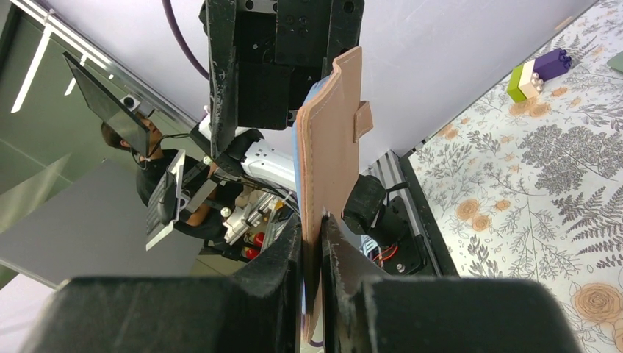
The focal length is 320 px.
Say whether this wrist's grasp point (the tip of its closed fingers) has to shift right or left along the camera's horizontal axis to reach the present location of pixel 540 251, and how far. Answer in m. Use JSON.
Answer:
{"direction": "right", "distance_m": 0.268}

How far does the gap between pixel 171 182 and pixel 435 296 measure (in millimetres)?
788

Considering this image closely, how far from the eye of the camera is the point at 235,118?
221mm

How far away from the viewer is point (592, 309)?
301mm

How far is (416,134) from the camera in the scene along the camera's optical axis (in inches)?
32.06

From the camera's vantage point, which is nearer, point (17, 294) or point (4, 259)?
point (4, 259)

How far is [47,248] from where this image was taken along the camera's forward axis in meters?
1.794

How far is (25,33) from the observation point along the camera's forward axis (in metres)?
2.233

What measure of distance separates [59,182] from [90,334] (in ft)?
12.113

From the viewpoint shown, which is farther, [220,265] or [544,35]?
[220,265]

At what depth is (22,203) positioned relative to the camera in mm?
3027

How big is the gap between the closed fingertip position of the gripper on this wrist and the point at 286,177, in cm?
40.6

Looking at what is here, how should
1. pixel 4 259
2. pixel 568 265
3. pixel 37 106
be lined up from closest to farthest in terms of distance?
1. pixel 568 265
2. pixel 4 259
3. pixel 37 106

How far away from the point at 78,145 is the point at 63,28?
248.6cm

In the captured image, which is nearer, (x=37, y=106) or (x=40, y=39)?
(x=40, y=39)

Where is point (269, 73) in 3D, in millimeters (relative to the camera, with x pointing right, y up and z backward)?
(-33, 79, -237)

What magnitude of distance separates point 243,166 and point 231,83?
39.0 cm

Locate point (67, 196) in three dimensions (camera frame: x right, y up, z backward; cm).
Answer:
(-159.3, -10.7, -202.2)

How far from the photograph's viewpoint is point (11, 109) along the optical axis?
2.539m

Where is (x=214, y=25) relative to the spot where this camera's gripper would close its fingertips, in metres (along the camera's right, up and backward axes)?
(-0.065, 0.120, -0.058)

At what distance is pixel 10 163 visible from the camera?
9.194 feet

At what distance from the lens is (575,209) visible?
1.212ft

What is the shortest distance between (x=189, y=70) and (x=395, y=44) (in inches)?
19.10

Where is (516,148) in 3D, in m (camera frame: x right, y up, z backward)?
(0.321, 0.050, -0.500)

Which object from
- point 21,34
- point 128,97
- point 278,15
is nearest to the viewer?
point 278,15

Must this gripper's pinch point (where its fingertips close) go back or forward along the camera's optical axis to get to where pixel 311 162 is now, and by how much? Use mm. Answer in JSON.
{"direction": "back", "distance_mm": 45}

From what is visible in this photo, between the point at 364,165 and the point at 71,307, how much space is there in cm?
85.7
